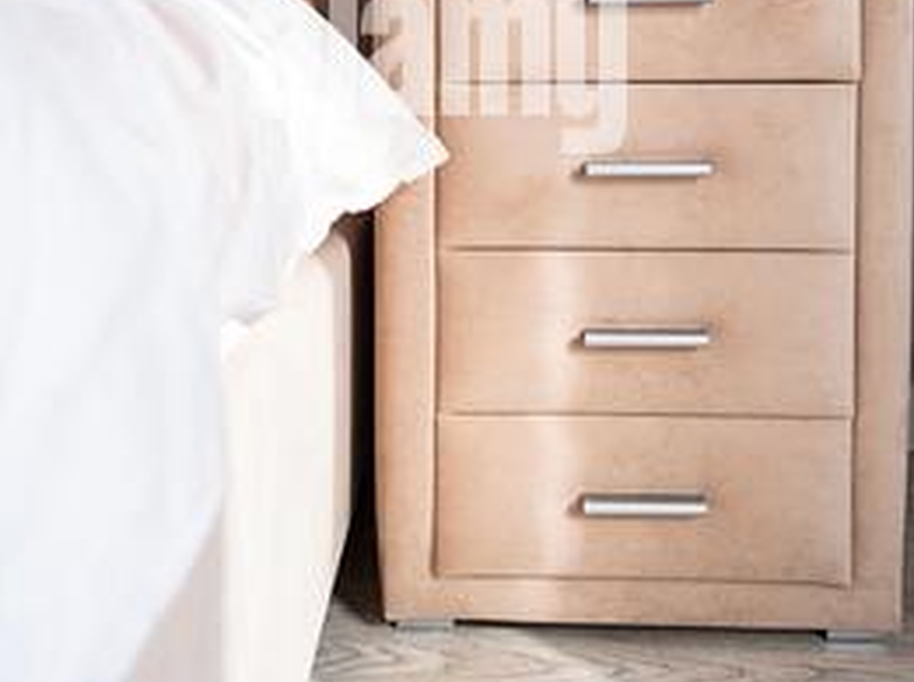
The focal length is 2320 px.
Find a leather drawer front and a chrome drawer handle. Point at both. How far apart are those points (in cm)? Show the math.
Leather drawer front: at (632, 295), depth ≈ 196.4 cm
Chrome drawer handle: at (646, 505), depth ≈ 195.2 cm
Offset in the image plane ≈ 17.6 cm
Depth offset = 196.4 - 195.2 = 1.2 cm
Distance = √(offset in the image plane² + depth offset²) = √(17.6² + 1.2²) = 17.6 cm
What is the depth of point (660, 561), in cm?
195.7
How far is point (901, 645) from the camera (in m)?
1.96
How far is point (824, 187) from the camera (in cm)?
194.9
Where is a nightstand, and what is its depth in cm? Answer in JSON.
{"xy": [649, 236], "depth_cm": 196.1}
